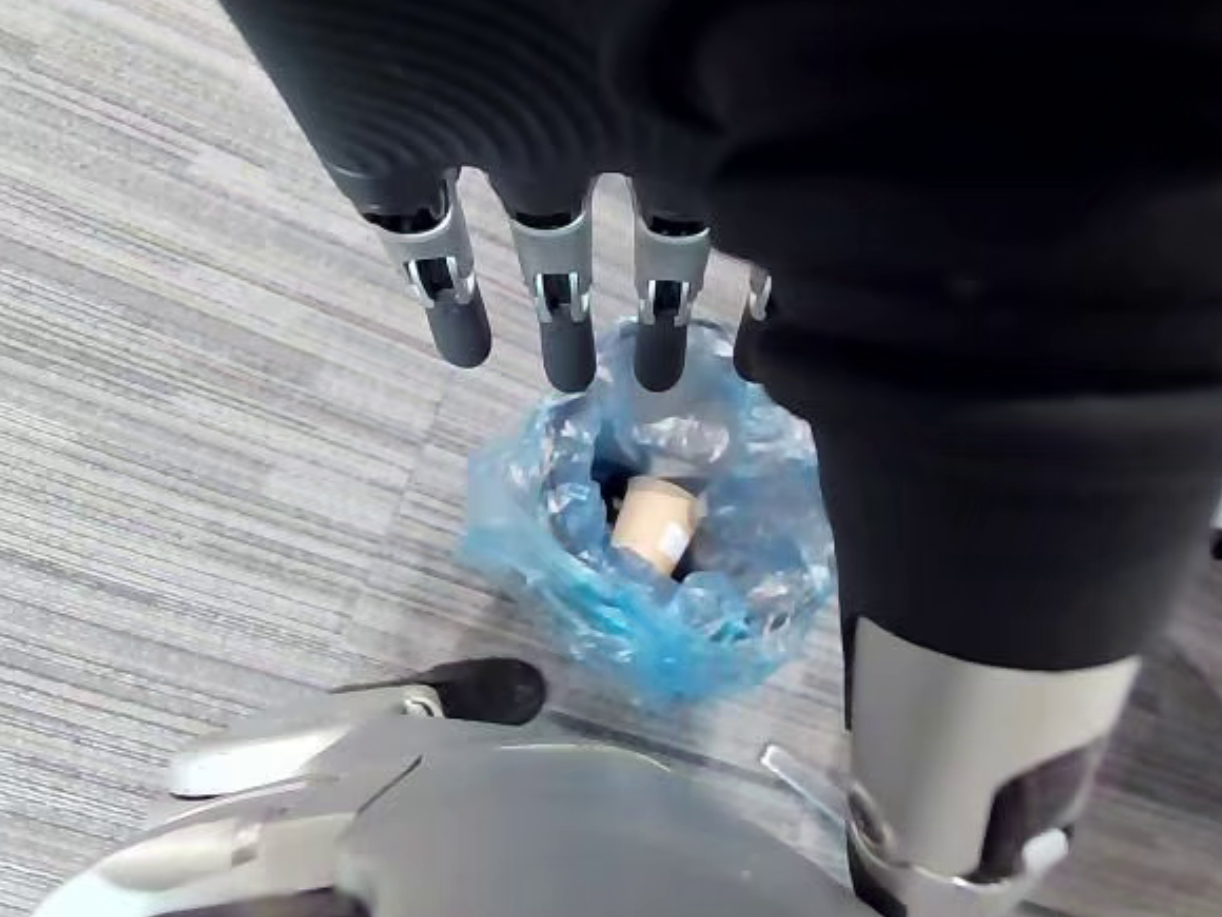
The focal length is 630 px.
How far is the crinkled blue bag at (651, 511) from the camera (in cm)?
37.7
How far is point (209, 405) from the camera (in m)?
0.542
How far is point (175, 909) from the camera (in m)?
0.100
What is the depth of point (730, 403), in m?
0.451
